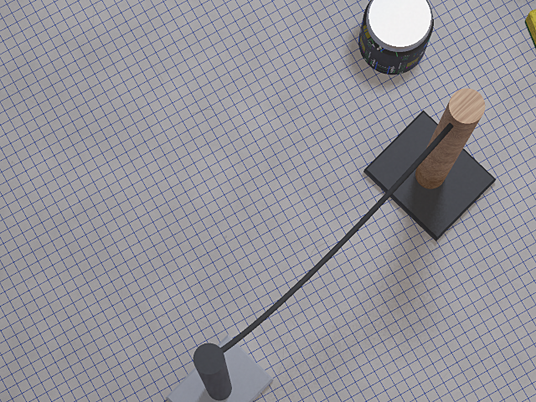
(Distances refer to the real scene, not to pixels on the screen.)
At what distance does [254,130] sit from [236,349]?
22.4 cm

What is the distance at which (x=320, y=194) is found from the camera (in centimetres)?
178.3

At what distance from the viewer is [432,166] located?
65.42 inches

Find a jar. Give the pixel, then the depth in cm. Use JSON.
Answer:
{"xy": [395, 34], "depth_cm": 170.5}

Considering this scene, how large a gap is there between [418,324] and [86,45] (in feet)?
1.436

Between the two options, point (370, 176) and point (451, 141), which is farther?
point (370, 176)

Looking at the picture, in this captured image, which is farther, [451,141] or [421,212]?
[421,212]

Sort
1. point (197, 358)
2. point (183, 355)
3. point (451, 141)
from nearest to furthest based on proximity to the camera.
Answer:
point (197, 358) < point (451, 141) < point (183, 355)

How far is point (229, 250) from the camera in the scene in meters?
1.773

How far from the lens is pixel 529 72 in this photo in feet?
5.920

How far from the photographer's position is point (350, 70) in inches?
71.02

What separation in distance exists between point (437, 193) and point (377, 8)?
0.197m

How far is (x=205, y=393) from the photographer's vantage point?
173.5 centimetres

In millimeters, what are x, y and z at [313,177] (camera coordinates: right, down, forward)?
(46, -24, 1786)

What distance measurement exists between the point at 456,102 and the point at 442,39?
1.180 feet

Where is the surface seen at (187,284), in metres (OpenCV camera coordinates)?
(-0.080, 0.083, 1.767)

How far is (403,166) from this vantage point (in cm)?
177.3

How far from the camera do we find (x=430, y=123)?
1.780m
